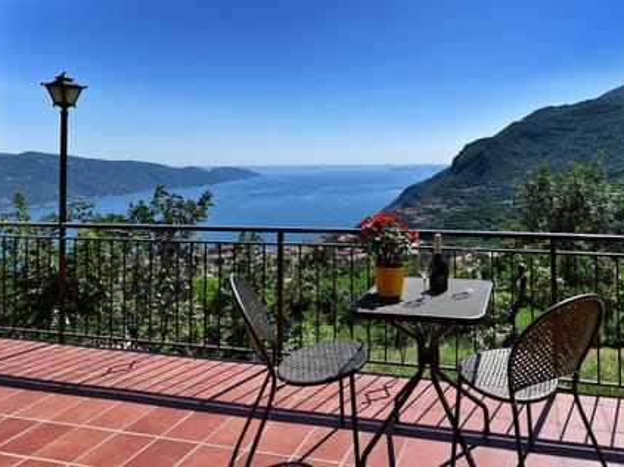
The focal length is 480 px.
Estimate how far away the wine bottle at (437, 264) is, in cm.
233.8
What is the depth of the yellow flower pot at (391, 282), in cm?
221.7
